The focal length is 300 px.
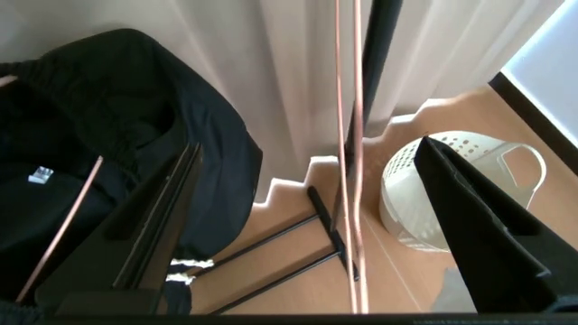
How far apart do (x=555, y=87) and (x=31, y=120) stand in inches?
57.31

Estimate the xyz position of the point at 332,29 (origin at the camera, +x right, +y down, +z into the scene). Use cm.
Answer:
(8.8, -28.1, 61.4)

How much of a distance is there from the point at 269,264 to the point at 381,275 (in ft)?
1.347

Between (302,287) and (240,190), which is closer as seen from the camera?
(240,190)

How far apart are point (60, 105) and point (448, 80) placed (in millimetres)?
1191

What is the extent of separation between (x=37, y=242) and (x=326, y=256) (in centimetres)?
95.4

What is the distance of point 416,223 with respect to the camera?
3.662ft

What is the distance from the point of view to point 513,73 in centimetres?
120.2

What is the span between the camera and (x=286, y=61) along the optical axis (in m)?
0.582

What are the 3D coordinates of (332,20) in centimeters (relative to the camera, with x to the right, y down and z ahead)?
(8.4, -28.8, 59.0)

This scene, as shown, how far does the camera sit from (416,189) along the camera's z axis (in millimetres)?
1165

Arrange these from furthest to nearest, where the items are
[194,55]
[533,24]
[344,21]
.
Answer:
1. [533,24]
2. [344,21]
3. [194,55]

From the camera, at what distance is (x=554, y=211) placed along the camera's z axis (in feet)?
3.580

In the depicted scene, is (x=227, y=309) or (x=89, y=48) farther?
(x=227, y=309)

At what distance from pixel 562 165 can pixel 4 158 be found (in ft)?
5.175

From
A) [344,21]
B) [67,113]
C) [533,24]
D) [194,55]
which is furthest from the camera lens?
[533,24]

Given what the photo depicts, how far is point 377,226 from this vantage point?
3.712 ft

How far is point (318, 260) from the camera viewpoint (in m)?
1.092

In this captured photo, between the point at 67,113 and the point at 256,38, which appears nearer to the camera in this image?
the point at 67,113

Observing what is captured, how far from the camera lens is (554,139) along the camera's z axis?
1.139 metres

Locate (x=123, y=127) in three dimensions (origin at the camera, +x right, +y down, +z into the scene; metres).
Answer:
(-0.156, -0.033, 0.272)

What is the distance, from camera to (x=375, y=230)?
1126 millimetres

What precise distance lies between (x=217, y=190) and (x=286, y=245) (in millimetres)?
728
